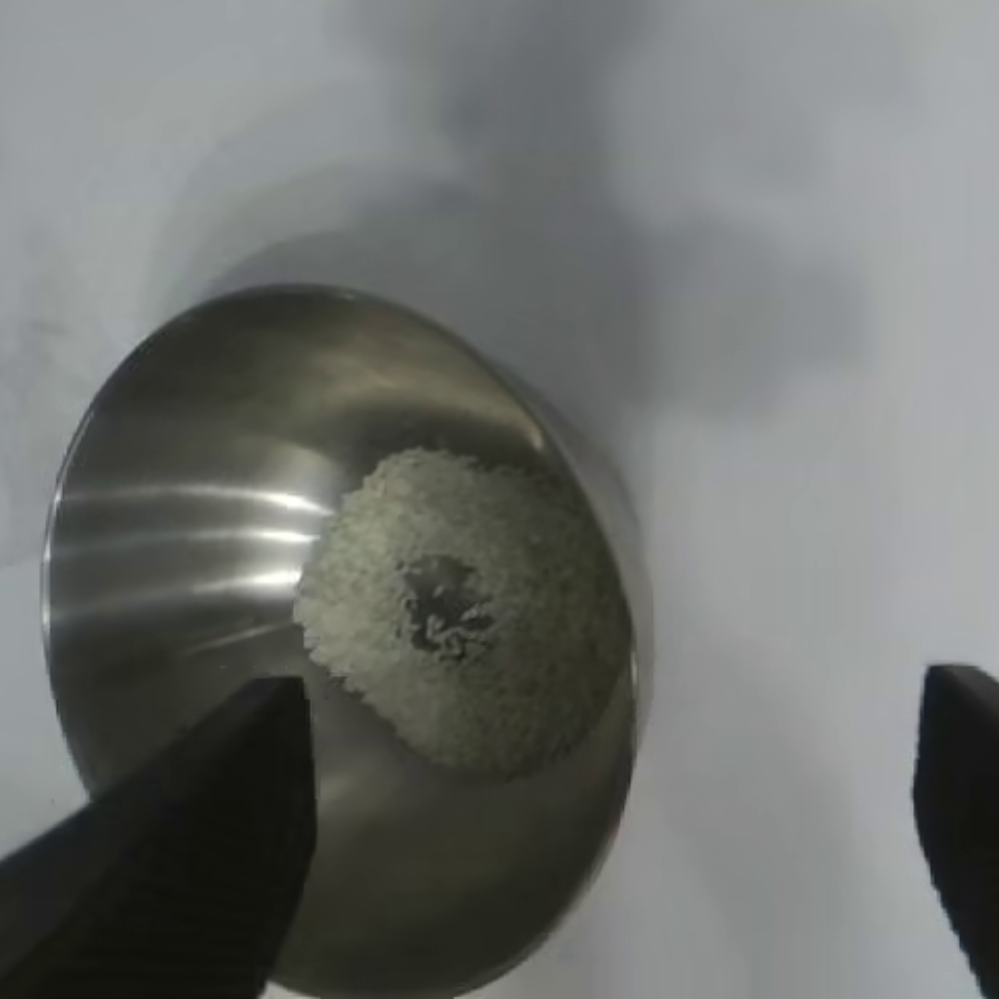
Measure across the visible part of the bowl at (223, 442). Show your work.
Physical span: about 18.9 cm
Opposite edges: (106, 386), (593, 873)
Span in pixels = sqrt((593 - 106)^2 + (873 - 386)^2) = 689 px
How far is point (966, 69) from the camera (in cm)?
30.6
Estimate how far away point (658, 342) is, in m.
0.340
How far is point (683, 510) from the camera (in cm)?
33.9
